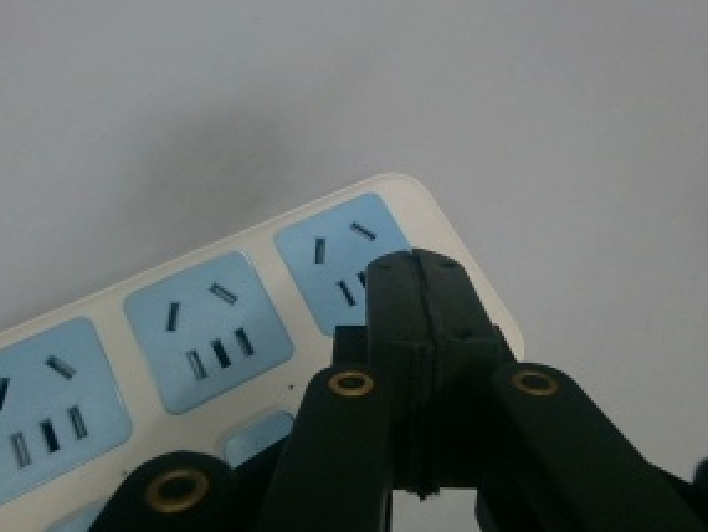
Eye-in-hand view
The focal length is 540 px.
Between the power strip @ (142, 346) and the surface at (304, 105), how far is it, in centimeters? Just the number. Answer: 11.4
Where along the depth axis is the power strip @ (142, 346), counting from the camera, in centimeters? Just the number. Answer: 13.4
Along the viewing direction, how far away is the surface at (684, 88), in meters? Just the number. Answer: 0.233
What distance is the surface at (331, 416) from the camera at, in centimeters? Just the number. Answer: 6.4
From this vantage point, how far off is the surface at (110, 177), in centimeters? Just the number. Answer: 18.6
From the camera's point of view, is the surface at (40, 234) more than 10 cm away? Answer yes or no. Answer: yes
